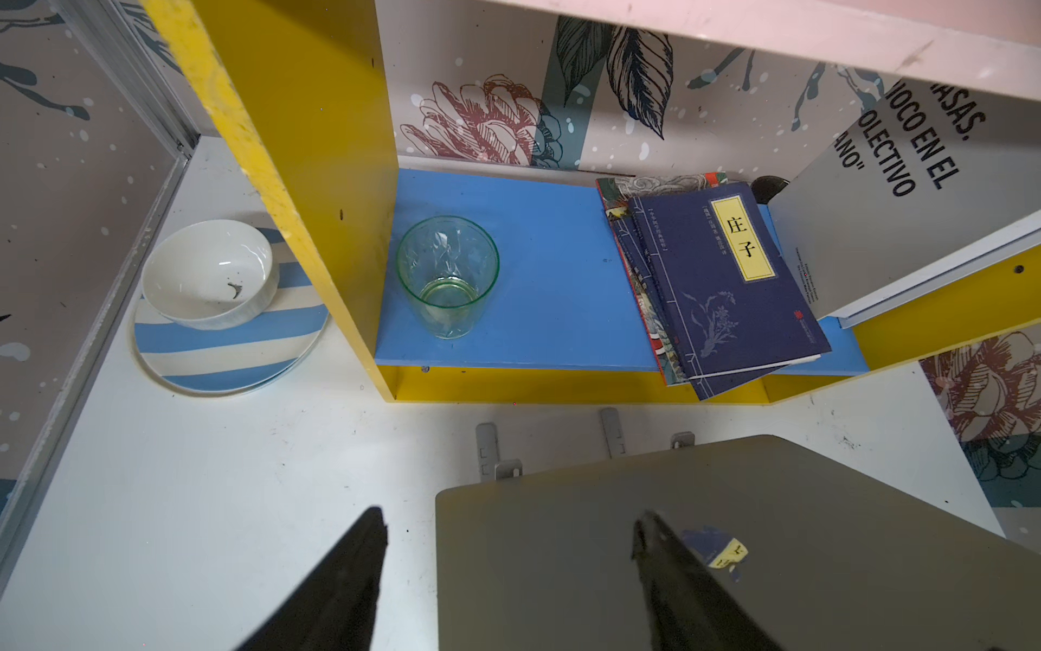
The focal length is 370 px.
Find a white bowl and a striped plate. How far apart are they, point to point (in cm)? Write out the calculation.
White bowl: pixel (211, 269), depth ~ 42.4 cm
Striped plate: pixel (207, 362), depth ~ 40.4 cm
Gap in the image plane ~ 9.9 cm
Depth gap = 42.4 - 40.4 = 2.0 cm
Total distance = sqrt(gap in the image plane**2 + depth gap**2) = sqrt(9.9**2 + 2.0**2) = 10.1 cm
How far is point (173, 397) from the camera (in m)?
0.399
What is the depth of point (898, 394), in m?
0.546
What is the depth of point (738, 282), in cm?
35.6
